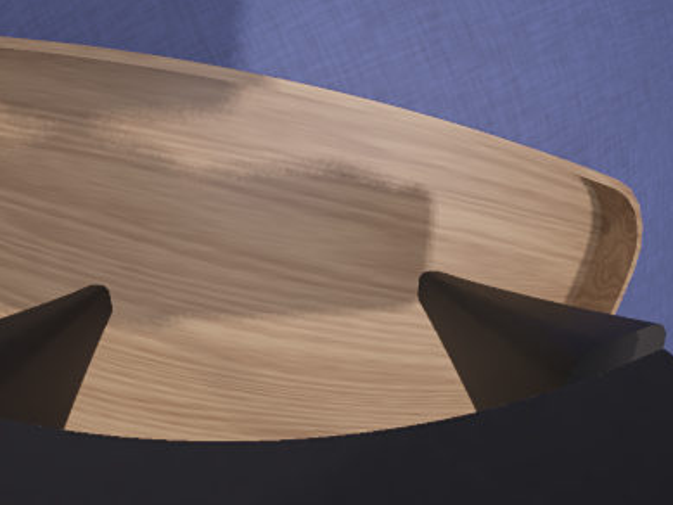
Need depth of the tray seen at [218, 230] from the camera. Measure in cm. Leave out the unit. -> 11.3
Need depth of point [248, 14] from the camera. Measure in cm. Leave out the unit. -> 9.4
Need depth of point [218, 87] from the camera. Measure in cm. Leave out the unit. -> 9.8
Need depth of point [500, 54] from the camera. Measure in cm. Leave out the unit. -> 11.0
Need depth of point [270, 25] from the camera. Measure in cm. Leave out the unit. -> 9.7
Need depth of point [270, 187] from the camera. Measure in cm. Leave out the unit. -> 11.1
